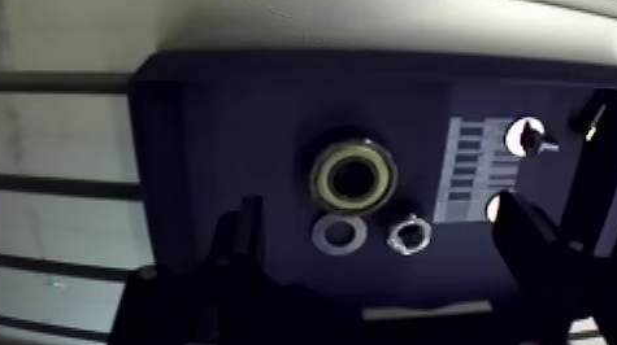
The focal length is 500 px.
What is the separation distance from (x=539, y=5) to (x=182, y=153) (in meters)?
0.155

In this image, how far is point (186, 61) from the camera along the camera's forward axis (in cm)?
16.6

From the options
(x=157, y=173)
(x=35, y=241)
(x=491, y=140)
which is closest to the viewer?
(x=157, y=173)

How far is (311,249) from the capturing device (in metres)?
0.220

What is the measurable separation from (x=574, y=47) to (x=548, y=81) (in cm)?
4.2

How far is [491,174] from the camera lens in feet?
0.668

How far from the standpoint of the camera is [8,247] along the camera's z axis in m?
0.221

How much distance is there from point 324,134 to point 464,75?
6.0 cm

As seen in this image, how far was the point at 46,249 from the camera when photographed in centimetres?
22.3

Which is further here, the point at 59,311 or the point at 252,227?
the point at 59,311

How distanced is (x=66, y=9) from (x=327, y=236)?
0.142 m

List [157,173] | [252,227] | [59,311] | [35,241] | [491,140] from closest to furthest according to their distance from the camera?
[252,227] < [157,173] < [491,140] < [35,241] < [59,311]

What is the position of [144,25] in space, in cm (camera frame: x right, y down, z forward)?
(-6.1, -5.5, 17.3)

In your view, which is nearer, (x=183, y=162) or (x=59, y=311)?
(x=183, y=162)

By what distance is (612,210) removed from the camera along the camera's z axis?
7.59 inches

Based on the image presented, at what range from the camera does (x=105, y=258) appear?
226 mm

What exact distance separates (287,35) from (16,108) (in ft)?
0.393

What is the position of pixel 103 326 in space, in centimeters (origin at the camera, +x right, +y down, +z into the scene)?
(-11.3, 8.6, 25.0)

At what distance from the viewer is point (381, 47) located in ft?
0.599

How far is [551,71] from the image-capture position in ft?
0.554

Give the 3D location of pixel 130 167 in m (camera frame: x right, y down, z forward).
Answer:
(-0.075, -0.002, 0.202)

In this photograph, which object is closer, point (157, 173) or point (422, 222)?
point (157, 173)

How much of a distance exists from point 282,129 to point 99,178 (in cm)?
8.4
